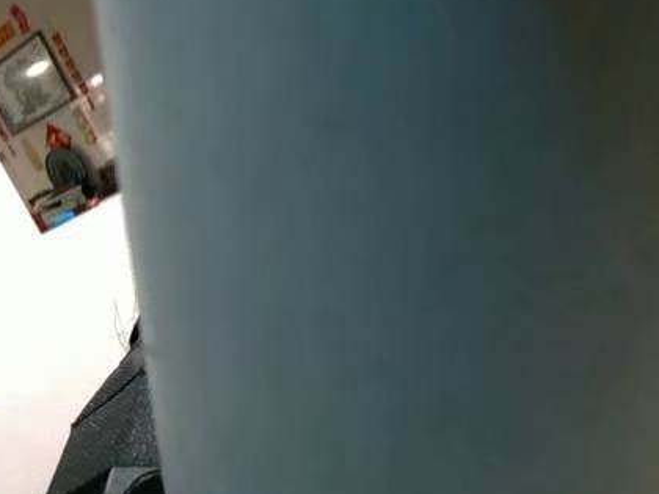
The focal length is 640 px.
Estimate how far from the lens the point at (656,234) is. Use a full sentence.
The point at (656,234) appears at a camera distance of 3.0 inches.

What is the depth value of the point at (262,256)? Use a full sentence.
The z-distance from the camera to the point at (262,256) is 3.0 inches.

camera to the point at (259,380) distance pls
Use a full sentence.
Relative to the camera, the point at (259,380) sits at a depth of 3.2 inches.

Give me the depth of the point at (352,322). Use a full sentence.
The range from the camera to the point at (352,322) is 3.0 inches.

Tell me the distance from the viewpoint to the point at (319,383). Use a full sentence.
Looking through the camera, the point at (319,383) is about 3.1 inches away.

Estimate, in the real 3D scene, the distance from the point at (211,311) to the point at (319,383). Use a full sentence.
The direct distance between the point at (211,311) and the point at (319,383) works out to 0.6 inches.

